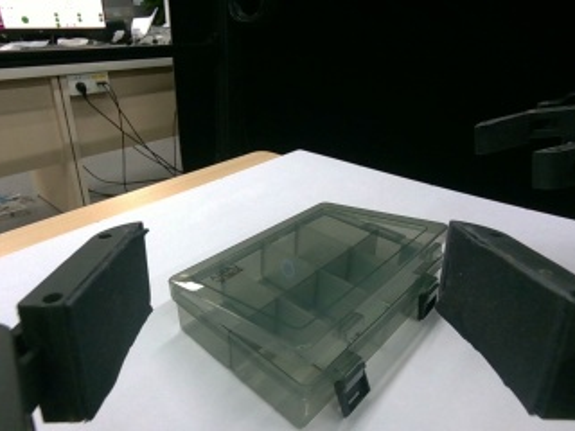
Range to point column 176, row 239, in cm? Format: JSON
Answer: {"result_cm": 42.4}
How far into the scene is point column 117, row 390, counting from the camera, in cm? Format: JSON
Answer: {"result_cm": 24.9}
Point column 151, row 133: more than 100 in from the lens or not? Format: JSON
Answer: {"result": false}
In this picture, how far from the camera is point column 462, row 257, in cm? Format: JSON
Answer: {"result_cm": 9.5}
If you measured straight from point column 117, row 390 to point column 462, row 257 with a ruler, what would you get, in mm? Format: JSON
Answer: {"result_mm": 241}
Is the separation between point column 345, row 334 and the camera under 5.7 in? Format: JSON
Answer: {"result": false}
